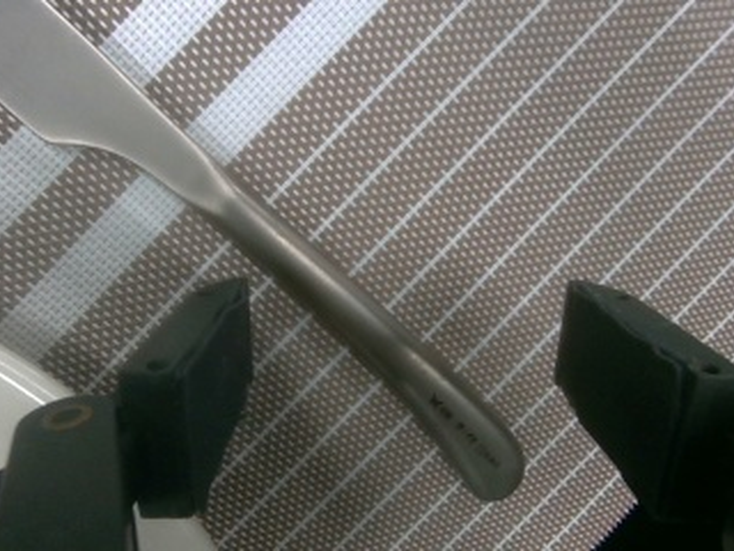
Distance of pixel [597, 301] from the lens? 8.7 centimetres
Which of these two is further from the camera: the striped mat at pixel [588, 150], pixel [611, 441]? the striped mat at pixel [588, 150]
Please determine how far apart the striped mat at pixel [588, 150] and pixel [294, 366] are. 9.5 centimetres
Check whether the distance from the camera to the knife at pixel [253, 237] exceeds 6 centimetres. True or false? true
